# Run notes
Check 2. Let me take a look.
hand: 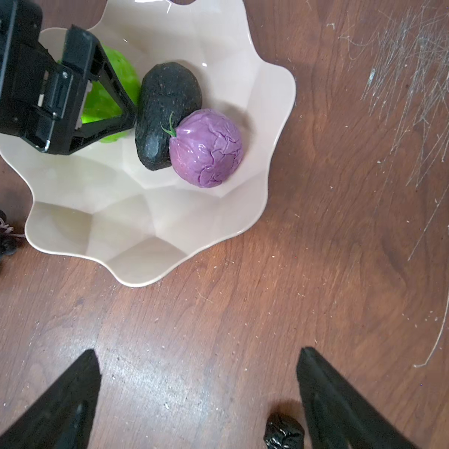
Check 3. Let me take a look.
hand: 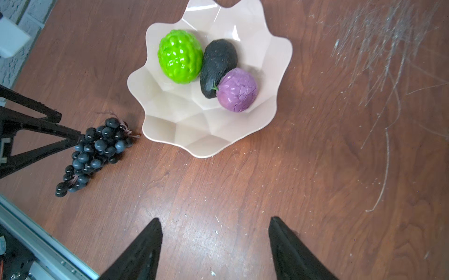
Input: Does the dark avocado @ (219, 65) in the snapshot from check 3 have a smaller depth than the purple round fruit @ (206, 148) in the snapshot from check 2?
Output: no
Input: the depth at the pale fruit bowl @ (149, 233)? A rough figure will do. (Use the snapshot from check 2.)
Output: approx. 24 cm
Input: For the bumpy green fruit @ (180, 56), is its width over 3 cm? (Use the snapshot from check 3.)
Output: yes
